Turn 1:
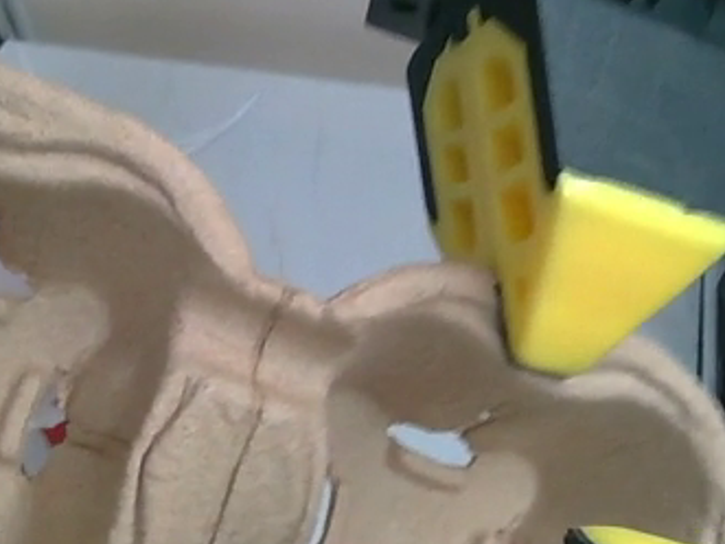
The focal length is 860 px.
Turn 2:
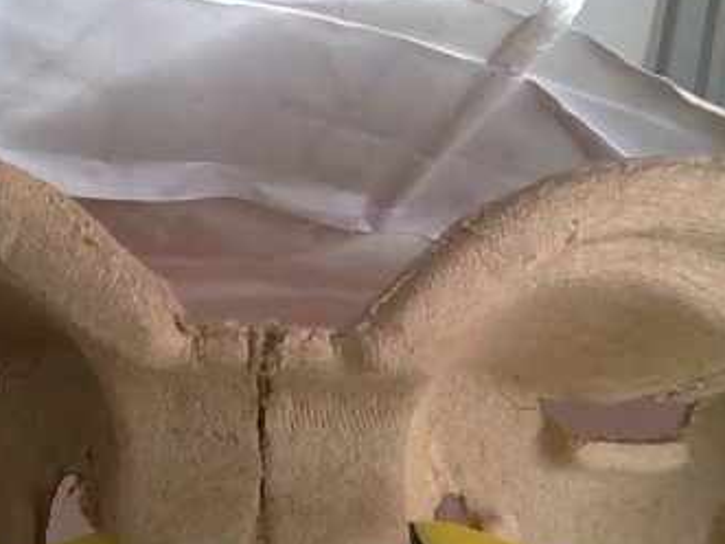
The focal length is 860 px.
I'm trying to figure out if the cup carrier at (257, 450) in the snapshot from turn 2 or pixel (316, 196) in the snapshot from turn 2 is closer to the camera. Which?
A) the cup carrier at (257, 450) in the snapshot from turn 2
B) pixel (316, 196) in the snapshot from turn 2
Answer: A
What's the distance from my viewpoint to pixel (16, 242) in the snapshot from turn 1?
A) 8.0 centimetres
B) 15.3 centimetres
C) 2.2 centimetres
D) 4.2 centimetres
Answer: B
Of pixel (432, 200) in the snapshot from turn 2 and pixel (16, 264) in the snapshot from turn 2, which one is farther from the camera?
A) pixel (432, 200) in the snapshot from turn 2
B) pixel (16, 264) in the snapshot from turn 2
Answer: A
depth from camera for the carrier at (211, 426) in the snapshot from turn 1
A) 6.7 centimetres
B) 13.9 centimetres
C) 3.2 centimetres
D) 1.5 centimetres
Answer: B
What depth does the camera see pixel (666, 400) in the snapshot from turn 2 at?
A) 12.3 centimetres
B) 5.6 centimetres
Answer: A
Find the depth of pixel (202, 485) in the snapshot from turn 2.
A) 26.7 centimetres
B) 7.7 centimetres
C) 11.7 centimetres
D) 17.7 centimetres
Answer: B
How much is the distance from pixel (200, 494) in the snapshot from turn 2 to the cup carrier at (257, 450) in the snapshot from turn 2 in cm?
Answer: 0.6 centimetres
